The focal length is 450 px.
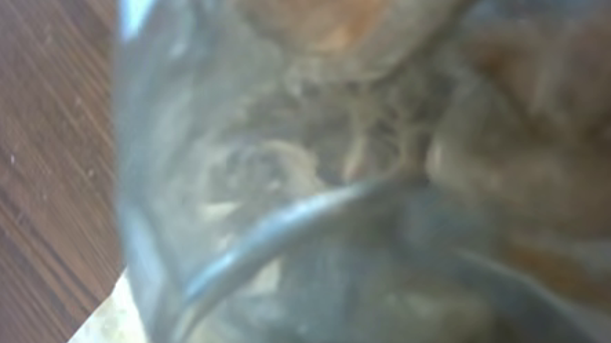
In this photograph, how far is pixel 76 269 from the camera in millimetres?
190

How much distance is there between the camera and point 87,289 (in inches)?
7.45

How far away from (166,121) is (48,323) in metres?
0.135

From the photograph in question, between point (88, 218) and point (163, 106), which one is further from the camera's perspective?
point (88, 218)

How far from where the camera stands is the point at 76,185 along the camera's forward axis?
179 mm

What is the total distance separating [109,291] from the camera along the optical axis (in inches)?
7.12

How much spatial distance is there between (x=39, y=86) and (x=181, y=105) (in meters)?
0.079

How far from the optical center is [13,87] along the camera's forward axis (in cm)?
18.9

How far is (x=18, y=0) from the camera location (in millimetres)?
176

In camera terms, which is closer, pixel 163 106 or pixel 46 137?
pixel 163 106

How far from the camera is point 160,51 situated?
14.2cm

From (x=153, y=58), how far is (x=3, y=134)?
105 millimetres

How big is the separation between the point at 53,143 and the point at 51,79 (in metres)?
0.026

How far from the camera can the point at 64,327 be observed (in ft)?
0.675

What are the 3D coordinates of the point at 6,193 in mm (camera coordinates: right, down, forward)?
(-140, 10, 209)

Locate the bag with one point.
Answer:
(426, 179)

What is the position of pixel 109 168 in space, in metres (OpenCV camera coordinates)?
(-0.072, -0.001, 0.166)

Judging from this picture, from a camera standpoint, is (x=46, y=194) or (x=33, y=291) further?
(x=33, y=291)
